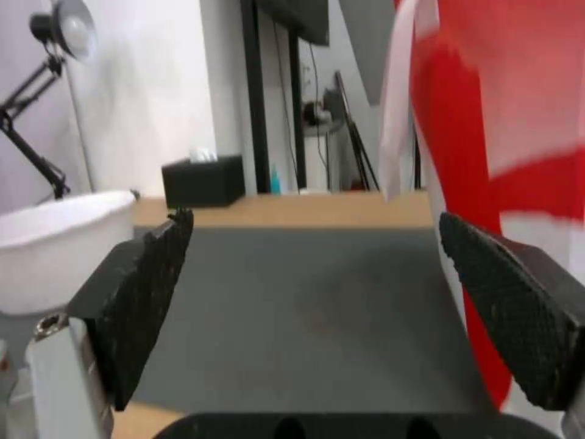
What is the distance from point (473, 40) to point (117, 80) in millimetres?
1097

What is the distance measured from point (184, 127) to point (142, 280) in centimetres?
95.5

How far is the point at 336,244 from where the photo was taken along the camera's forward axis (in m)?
0.55

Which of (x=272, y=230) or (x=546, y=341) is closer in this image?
(x=546, y=341)

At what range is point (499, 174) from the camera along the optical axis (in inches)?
7.55

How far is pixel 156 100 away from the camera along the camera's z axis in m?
0.97

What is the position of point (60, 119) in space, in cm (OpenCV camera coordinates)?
(-81.8, -25.9, 103.1)

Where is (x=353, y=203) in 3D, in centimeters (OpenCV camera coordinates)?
(14.6, -2.8, 74.8)

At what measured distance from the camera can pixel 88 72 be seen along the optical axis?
3.323 feet

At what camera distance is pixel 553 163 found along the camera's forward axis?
0.540 feet

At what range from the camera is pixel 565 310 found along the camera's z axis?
71 millimetres

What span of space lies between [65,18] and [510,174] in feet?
3.31

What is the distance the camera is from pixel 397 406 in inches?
10.22

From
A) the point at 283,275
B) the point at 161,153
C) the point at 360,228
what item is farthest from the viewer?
the point at 161,153

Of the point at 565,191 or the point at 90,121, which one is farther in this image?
the point at 90,121

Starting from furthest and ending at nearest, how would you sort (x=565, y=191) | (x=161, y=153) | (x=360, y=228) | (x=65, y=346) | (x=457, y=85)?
(x=161, y=153), (x=360, y=228), (x=457, y=85), (x=565, y=191), (x=65, y=346)

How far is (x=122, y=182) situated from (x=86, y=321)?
1158mm

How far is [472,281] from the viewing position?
10.7cm

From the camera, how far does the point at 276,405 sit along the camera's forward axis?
0.28 m

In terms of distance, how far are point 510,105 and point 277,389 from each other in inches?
9.98

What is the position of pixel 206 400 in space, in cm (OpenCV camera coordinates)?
(-8.5, 13.1, 28.4)

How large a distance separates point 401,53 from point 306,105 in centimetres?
206.7

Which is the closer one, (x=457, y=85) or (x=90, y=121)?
(x=457, y=85)
